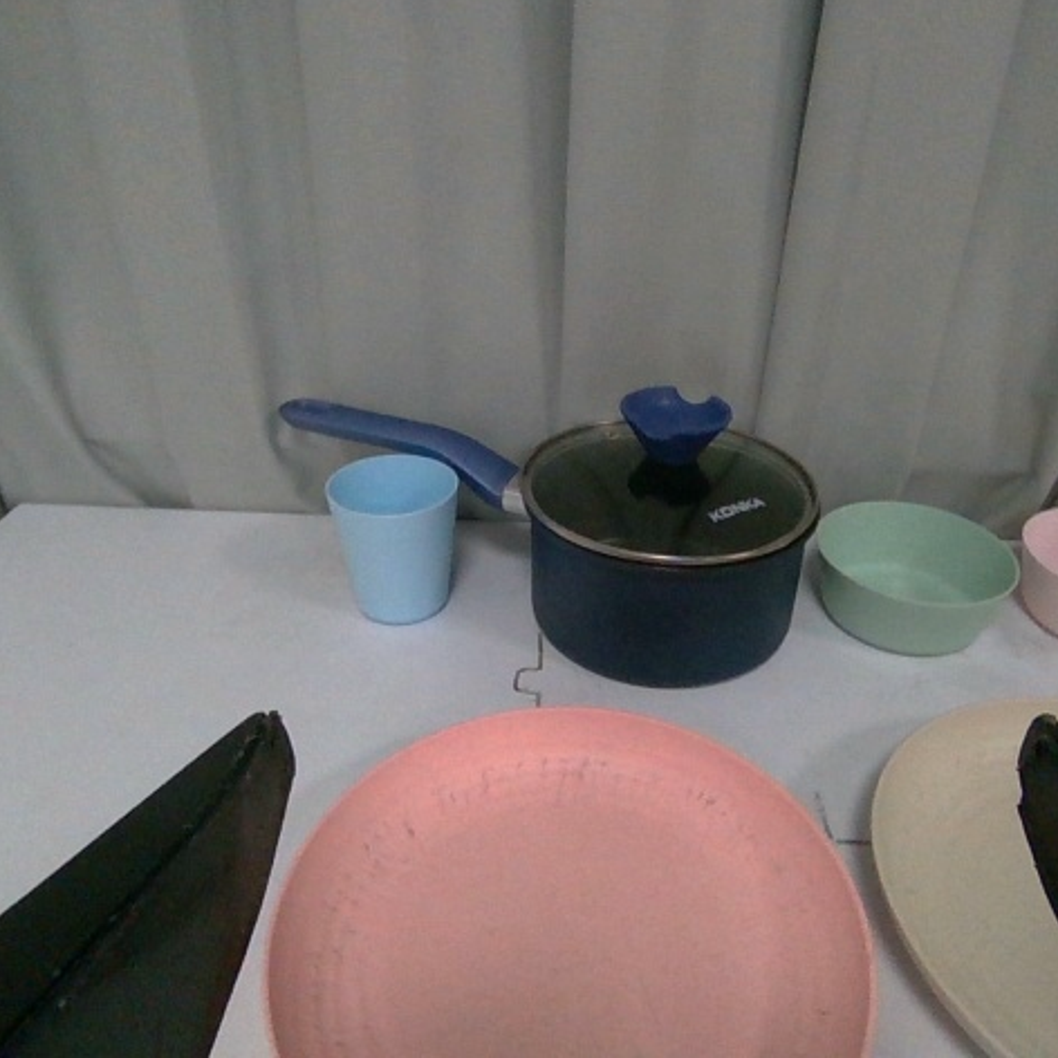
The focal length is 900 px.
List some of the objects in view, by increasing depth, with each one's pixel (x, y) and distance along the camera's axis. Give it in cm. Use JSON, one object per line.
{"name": "pink plate", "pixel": [559, 882], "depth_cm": 38.7}
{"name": "dark blue saucepan", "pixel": [754, 539], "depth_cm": 46.9}
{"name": "light blue cup", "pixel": [393, 514], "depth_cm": 56.2}
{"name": "green bowl", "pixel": [897, 577], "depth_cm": 59.8}

